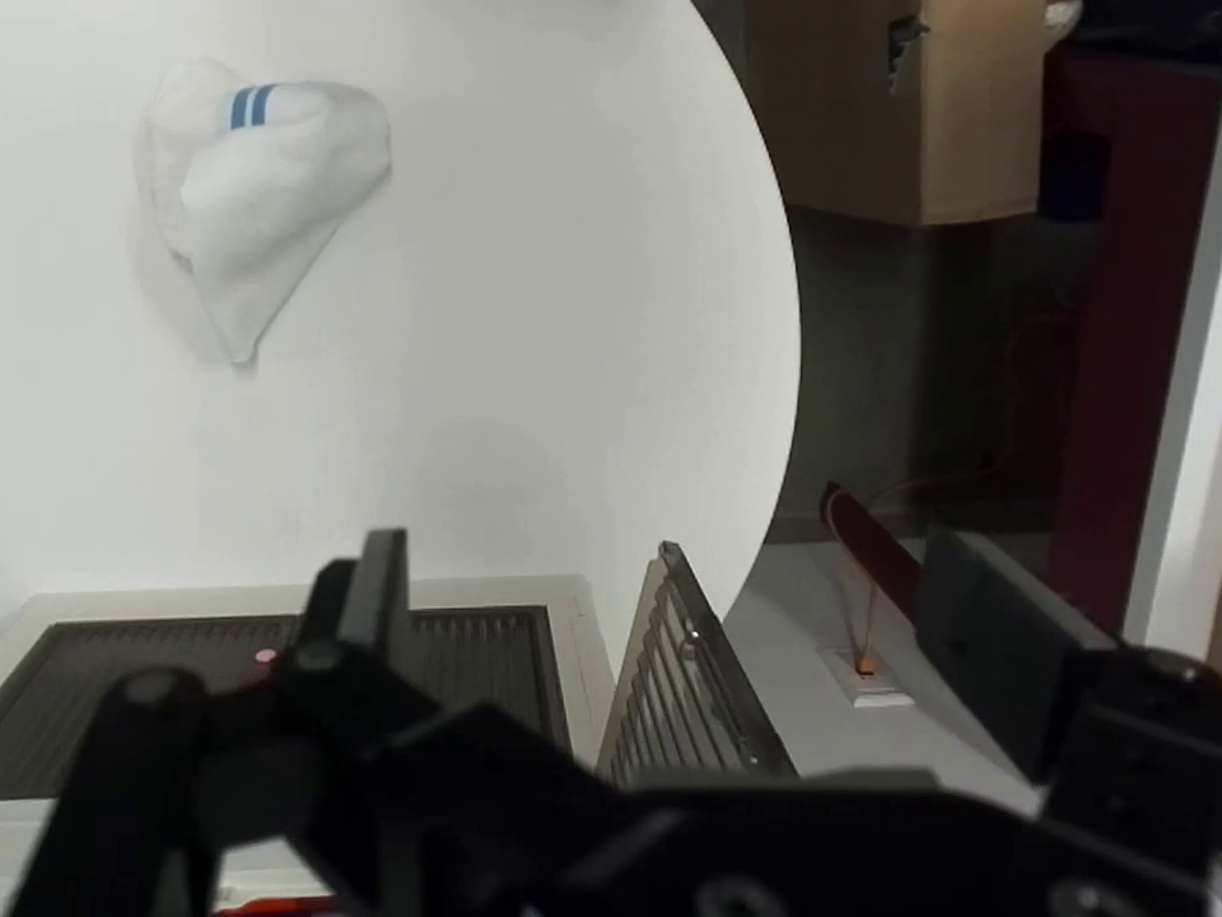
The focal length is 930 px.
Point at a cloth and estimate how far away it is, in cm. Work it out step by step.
Position in the image: (265, 154)
Opposite edges: (147, 113), (324, 245)
Size in pixels = √((324 − 147)² + (245 − 113)²) = 221 px
Physical size ≈ 15.0 cm
Depth = focal length × physical size / size in pixels = 930 × 15.0 / 221 = 63.1 cm
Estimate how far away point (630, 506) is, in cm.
77.0
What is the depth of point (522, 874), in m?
0.081
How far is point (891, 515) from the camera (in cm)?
157.2
